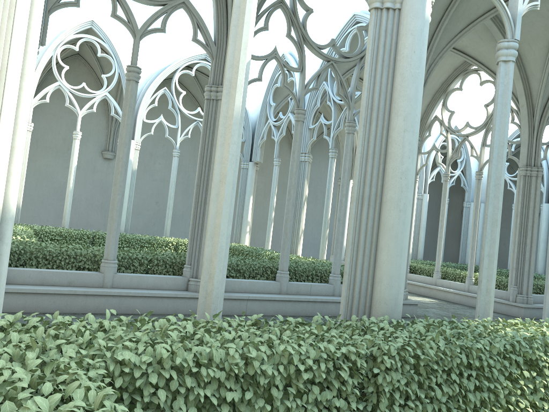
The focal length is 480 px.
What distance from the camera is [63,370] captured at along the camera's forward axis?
2.11 m

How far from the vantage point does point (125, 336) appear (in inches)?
110

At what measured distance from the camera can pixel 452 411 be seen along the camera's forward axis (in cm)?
354

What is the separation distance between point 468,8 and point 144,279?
8.92 meters

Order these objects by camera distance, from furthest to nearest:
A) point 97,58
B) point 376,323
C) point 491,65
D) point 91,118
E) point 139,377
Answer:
point 91,118
point 97,58
point 491,65
point 376,323
point 139,377

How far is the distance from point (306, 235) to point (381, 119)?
20.3 metres

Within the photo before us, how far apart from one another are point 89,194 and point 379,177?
1738 centimetres

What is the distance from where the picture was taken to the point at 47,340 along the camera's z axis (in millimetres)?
2499

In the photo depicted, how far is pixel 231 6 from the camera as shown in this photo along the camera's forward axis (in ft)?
28.2

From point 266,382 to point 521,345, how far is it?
252 centimetres

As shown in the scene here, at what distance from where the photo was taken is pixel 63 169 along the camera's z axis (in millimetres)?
19091

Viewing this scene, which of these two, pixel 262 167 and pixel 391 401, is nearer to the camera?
pixel 391 401

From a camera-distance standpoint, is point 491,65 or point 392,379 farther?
point 491,65

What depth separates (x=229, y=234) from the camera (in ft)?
12.7

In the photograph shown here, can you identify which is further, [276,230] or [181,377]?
[276,230]

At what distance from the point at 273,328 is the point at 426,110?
1493 cm

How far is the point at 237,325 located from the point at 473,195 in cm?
2382

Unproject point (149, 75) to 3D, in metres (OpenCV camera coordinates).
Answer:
(-4.52, -4.74, 17.25)

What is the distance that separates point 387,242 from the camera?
435 centimetres

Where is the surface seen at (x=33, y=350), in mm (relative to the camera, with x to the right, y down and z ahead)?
(-1130, 678, 2230)

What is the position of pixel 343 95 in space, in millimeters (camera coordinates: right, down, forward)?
(1496, -2386, 10245)

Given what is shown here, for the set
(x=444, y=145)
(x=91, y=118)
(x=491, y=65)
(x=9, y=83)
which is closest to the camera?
(x=9, y=83)

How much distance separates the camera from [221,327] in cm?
323
